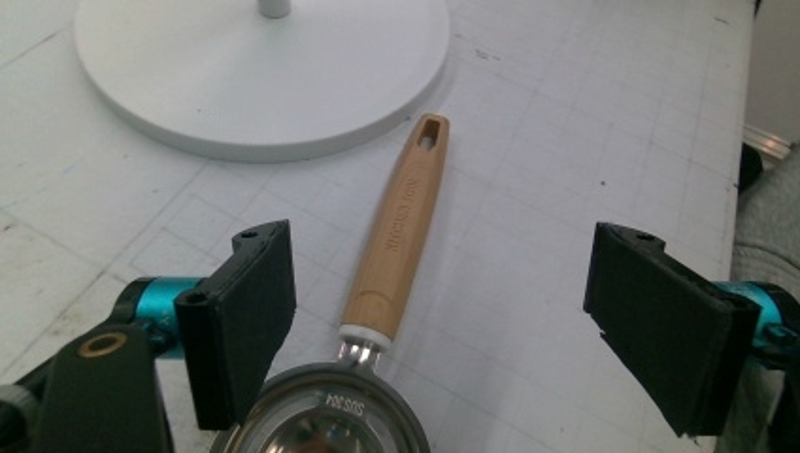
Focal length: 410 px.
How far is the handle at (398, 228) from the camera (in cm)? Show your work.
Real size ~ 2.3 cm
Edge pixels: (373, 221), (426, 237)
Apparent size = sqrt((426 - 373)**2 + (237 - 221)**2) = 55 px
Depth = focal length * real size / apparent size = 410 * 2.3 / 55 = 17.1 cm
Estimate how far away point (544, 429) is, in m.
0.156
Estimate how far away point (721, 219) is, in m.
0.213
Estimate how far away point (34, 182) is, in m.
0.183
